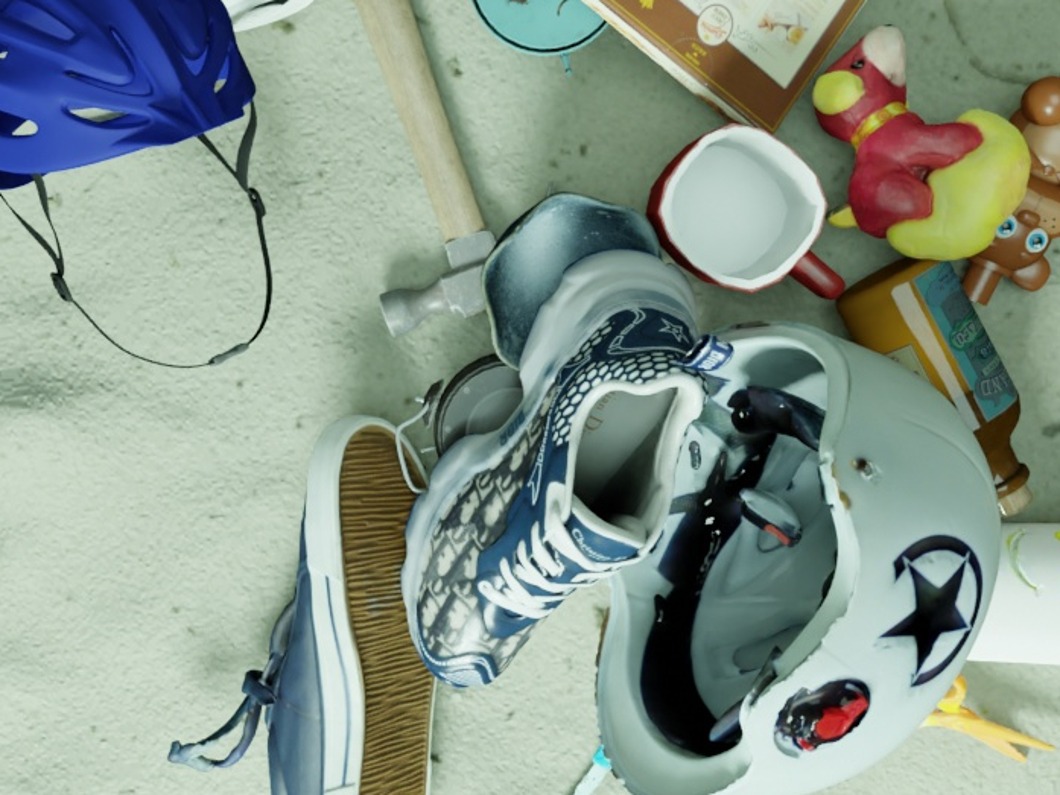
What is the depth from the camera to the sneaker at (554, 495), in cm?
74.0
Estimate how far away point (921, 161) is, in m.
0.740
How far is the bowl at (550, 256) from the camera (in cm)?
78.8
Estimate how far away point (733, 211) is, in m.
0.740
